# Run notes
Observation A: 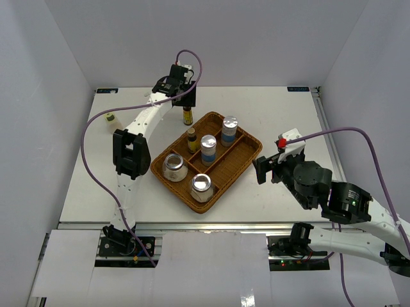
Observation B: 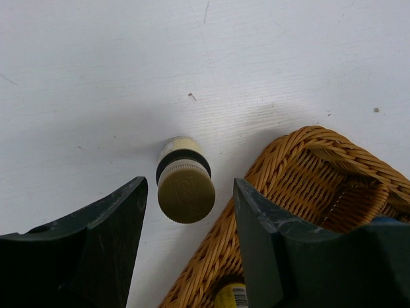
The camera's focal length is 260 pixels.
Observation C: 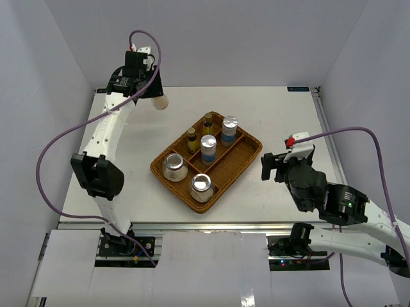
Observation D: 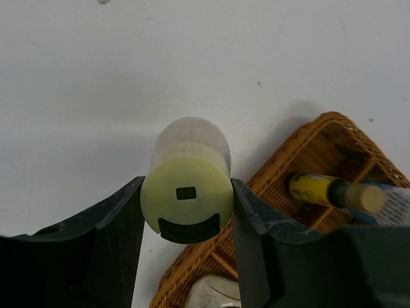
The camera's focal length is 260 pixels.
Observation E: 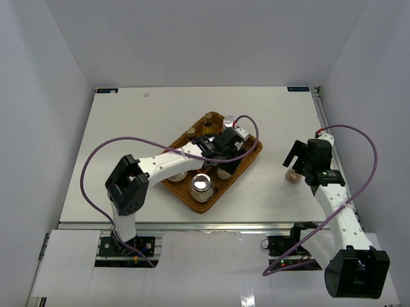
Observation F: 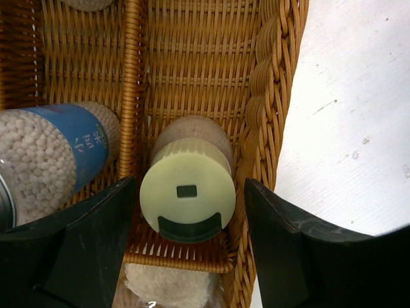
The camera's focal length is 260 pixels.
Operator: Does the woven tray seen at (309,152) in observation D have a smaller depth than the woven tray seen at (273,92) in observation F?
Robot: No
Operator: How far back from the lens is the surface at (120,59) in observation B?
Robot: 25.8 centimeters
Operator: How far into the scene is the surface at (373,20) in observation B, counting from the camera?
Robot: 28.0 centimeters
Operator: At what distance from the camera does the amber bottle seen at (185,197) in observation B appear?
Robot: 12.4 centimeters
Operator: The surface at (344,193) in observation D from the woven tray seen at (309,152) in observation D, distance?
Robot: 13.6 centimeters
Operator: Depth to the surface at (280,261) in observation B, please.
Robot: 6.3 centimeters
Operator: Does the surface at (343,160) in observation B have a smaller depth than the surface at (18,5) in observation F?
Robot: No
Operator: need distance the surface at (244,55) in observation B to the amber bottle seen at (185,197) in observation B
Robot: 19.7 centimeters
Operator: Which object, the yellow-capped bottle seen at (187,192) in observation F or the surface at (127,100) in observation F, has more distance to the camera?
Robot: The surface at (127,100) in observation F
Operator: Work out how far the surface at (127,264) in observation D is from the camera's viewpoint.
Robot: 11.0 centimeters
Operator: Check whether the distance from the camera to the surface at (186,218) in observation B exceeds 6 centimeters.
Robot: Yes
